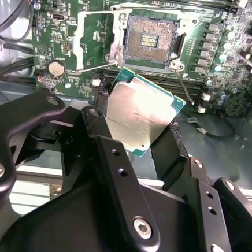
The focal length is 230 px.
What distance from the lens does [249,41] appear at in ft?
0.921

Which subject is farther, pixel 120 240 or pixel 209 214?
pixel 209 214

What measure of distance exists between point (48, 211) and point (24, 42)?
0.959 feet

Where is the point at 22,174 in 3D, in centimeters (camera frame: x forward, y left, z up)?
(20.1, 9.3, -4.4)

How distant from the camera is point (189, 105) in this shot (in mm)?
327

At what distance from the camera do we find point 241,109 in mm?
335

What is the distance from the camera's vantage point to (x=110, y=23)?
0.269m

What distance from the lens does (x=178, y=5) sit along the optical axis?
0.258 metres

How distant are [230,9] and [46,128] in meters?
0.247

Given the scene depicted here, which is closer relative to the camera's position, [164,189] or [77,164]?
[77,164]

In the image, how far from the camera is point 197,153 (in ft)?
0.882

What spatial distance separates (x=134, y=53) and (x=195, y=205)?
233 millimetres

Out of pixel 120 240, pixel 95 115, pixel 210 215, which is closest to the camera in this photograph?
pixel 120 240

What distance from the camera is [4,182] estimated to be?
0.196 ft

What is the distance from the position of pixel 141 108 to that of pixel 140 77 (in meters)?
0.019

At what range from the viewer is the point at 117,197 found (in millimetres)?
68

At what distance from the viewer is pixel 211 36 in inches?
10.73

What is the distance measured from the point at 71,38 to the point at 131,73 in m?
0.176

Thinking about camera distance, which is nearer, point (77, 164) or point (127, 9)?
point (77, 164)

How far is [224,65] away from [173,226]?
0.270m

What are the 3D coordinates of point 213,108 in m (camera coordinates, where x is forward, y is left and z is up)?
(0.335, -0.126, 0.026)

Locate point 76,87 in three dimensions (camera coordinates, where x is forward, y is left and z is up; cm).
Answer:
(31.7, 6.9, 5.3)

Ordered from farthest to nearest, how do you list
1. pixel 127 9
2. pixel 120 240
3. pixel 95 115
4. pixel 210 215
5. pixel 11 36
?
pixel 11 36, pixel 127 9, pixel 95 115, pixel 210 215, pixel 120 240
